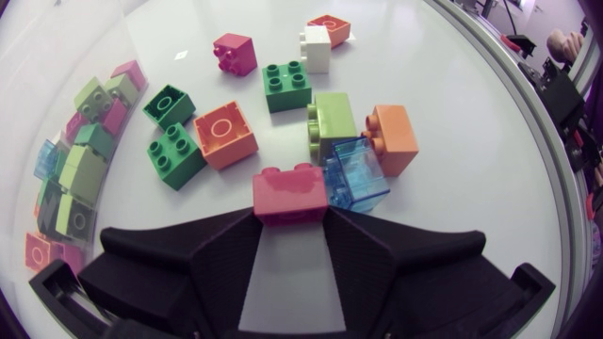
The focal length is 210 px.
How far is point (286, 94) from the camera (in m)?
0.141
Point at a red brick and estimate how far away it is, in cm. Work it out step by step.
Position in the image: (290, 192)
Edges: (254, 199), (325, 191)
Apparent size = sqrt((325 - 254)^2 + (199 - 191)^2) = 71 px
Physical size: about 3.3 cm
Depth = focal length * physical size / apparent size = 210 * 3.3 / 71 = 9.8 cm
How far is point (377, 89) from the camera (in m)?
0.161
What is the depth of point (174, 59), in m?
0.210
